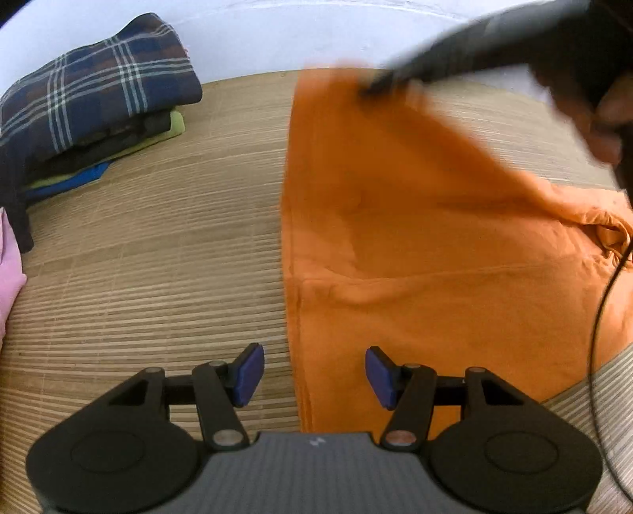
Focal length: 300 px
Query: Please give distance of the orange garment near (415, 237) from the dark plaid garment near (99, 91). Use centimeters. Roughly is fine. Number only.
Result: 43
Query: Pick the farther one: the orange garment near (415, 237) or the dark plaid garment near (99, 91).
Result: dark plaid garment
Query: How far apart are the surface at (555, 288) and the surface at (215, 489) in real space, point to point in centimeters? Roughly is fine. Number only.
Result: 28
Query: Let me check the distance from the surface at (239, 395) to the surface at (278, 74). Use centimeters. Roughly is fine. Number only.
Result: 55
Query: Give the depth of the surface at (489, 131) relative to the camera. Use centimeters. Roughly is fine. Number only.
Result: 34
